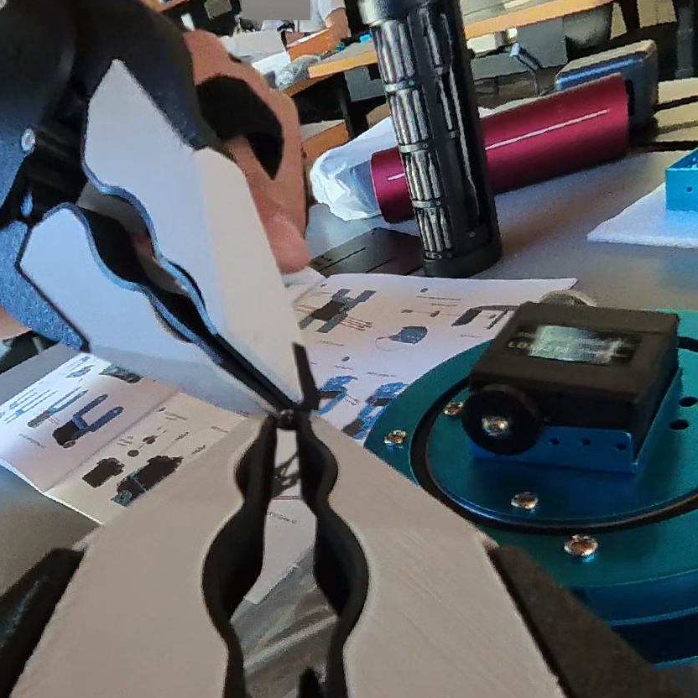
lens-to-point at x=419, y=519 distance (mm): 99
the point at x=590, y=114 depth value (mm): 586
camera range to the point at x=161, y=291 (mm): 176
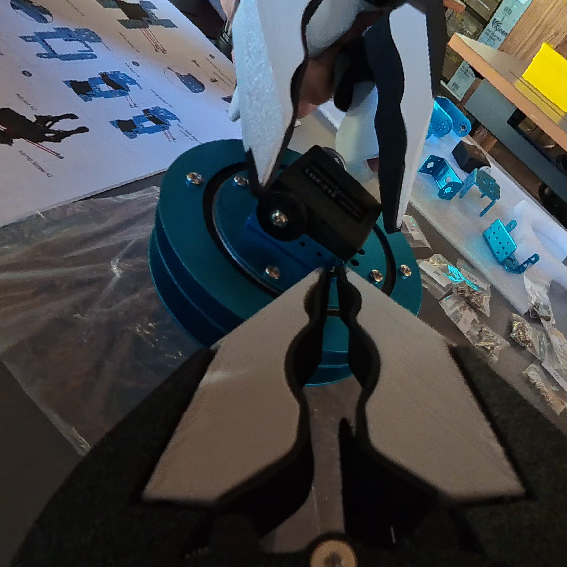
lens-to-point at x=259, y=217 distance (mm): 150
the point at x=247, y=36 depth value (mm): 146
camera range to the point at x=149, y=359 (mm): 192
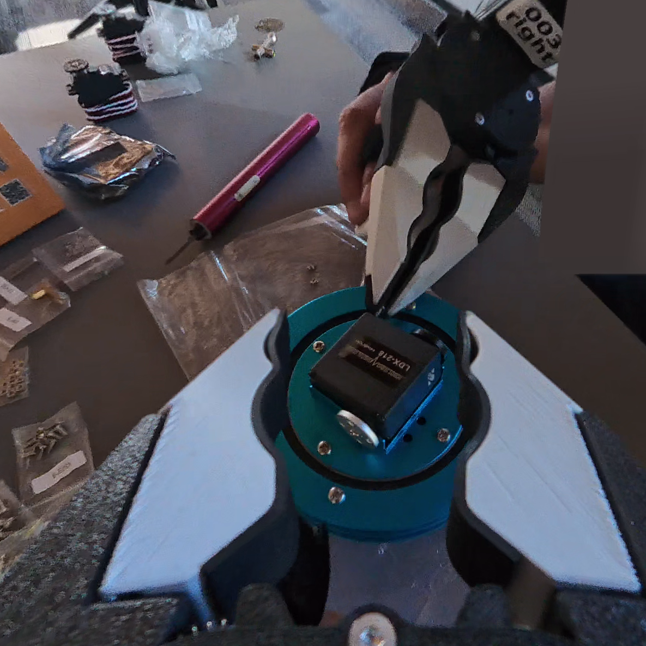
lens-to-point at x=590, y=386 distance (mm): 260
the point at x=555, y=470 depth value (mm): 72
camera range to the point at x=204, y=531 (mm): 68
